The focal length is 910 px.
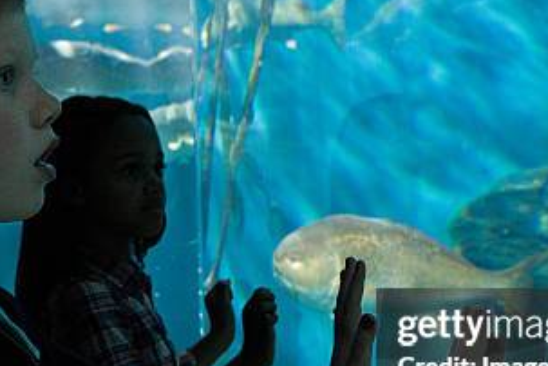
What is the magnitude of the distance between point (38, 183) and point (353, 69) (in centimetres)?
711

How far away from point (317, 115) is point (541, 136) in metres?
4.07

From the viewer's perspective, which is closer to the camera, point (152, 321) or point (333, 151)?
point (152, 321)

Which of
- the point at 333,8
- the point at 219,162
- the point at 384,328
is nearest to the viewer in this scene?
the point at 384,328

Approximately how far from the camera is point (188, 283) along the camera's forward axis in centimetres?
415

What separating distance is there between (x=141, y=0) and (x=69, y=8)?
336mm

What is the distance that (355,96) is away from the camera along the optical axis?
26.6ft

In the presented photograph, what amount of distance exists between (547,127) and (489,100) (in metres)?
0.63

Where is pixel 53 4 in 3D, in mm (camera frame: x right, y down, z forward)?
(-958, -772, 3982)

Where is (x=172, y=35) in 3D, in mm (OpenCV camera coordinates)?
(-478, -695, 4326)

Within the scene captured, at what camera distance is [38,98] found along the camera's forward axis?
0.84 metres

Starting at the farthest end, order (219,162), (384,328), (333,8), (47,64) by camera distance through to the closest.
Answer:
(333,8) → (219,162) → (47,64) → (384,328)

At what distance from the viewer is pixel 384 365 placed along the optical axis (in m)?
3.19

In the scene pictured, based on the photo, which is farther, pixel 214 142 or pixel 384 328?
pixel 214 142

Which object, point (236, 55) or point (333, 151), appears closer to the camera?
point (236, 55)

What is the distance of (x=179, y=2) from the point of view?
14.2ft

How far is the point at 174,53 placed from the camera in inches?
169

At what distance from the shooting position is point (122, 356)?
1656mm

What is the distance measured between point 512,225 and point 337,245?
7.02 feet

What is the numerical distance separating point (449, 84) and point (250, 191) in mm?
3851

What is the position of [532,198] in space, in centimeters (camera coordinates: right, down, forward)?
(181, 11, 635)

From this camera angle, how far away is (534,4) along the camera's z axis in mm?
8676

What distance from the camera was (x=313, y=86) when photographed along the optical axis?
222 inches
